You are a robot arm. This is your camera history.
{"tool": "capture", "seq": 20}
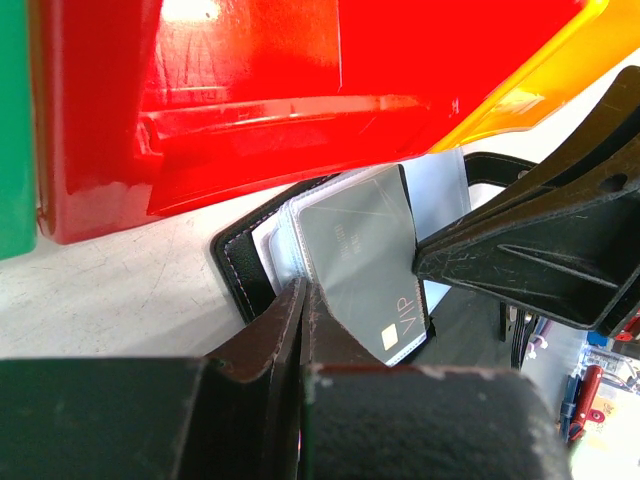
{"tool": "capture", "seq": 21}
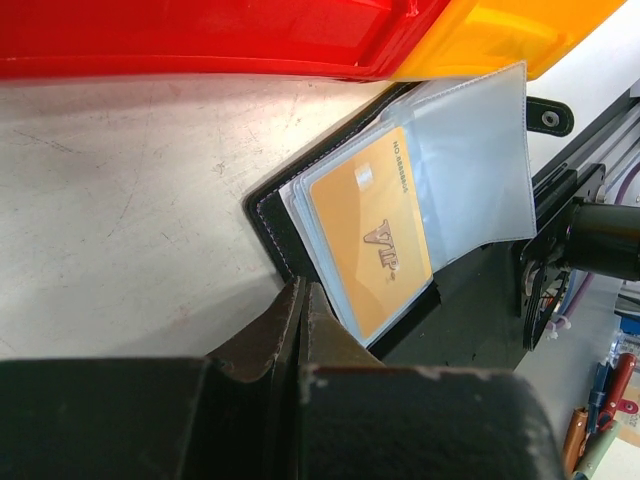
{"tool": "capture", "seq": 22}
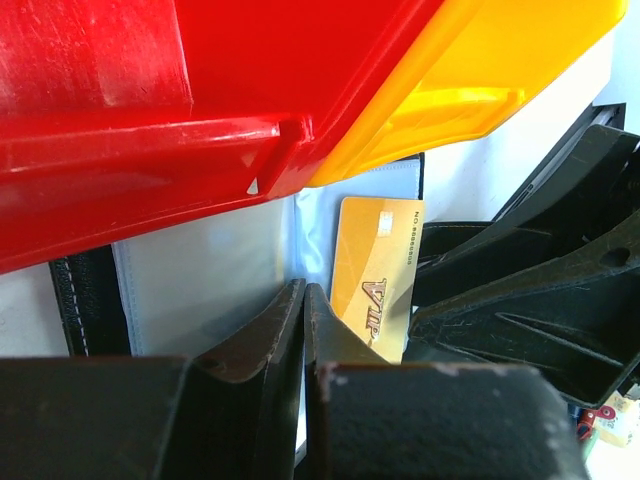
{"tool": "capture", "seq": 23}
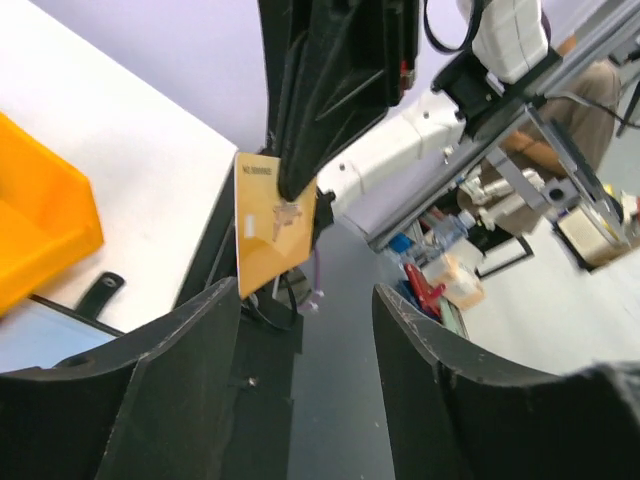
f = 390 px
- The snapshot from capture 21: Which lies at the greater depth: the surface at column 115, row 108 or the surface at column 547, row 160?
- The surface at column 547, row 160.
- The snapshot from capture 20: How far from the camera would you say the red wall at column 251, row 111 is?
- 7.4 cm.
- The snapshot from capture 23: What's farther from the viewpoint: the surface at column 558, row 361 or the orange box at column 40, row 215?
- The surface at column 558, row 361.
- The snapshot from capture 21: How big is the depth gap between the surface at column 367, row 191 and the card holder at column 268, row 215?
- 2.4 cm.
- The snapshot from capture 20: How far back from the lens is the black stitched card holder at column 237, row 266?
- 13.1 cm.
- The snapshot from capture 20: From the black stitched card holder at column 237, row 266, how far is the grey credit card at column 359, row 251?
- 5.7 cm.
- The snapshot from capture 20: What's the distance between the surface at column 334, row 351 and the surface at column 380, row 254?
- 9.8 cm.
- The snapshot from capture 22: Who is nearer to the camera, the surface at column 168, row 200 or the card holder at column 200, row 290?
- The surface at column 168, row 200.
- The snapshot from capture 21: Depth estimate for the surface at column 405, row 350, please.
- 23.1 cm.
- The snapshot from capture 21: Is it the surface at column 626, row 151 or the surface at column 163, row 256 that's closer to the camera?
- The surface at column 163, row 256.
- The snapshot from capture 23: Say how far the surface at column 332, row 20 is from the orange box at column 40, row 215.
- 33.4 cm.
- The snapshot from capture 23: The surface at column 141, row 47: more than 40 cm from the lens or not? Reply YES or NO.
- YES.
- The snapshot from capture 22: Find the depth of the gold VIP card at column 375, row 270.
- 17.3 cm.
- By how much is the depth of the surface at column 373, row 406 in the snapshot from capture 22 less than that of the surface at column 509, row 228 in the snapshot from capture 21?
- 18.6 cm.
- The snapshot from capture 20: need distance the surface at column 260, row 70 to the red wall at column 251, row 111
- 5.7 cm.
